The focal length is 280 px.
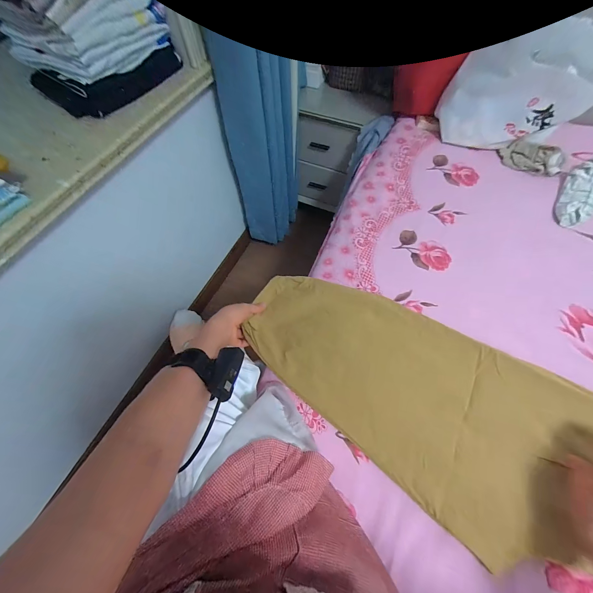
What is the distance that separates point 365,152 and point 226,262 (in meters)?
0.699

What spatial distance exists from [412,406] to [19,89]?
1.194 metres

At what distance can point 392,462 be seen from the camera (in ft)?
1.469

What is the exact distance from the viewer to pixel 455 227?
66.5cm

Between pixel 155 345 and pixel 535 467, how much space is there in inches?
45.19

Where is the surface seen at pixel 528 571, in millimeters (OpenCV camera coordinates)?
(326, 387, 387)

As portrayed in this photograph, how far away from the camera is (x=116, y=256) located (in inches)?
31.07

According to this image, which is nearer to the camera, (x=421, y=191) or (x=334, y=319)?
(x=334, y=319)

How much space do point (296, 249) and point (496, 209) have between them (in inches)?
32.51

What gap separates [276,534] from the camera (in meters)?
0.334

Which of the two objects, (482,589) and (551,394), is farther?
(551,394)

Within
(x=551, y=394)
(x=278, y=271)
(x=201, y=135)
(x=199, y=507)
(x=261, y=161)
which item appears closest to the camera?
(x=199, y=507)

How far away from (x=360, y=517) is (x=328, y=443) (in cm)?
11.3

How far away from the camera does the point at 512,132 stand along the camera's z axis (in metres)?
0.702

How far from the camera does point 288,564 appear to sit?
0.318 metres

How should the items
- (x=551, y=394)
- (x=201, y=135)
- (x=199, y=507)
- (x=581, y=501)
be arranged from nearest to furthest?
(x=199, y=507) → (x=581, y=501) → (x=551, y=394) → (x=201, y=135)

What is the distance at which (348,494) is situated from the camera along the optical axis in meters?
0.446

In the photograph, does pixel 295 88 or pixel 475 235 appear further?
pixel 295 88

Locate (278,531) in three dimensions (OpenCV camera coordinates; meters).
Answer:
(-0.022, 0.287, 0.336)

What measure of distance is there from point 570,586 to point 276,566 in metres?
0.420

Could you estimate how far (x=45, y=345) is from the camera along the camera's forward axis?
27.97 inches

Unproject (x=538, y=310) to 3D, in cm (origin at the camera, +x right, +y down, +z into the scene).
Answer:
(50.6, 2.9, 57.4)

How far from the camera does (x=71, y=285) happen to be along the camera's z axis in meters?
0.702
